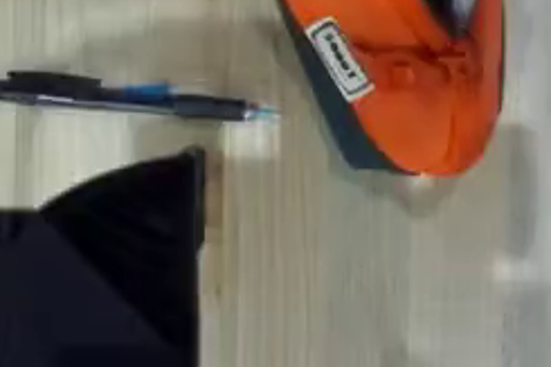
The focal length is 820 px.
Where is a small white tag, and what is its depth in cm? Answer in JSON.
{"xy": [327, 37], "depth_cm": 35.3}
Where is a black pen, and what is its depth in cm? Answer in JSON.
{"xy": [30, 88], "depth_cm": 40.2}
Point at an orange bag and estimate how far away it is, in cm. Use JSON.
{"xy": [401, 46], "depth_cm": 31.5}
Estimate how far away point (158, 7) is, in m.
0.405
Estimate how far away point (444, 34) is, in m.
0.307
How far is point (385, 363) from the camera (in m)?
0.399
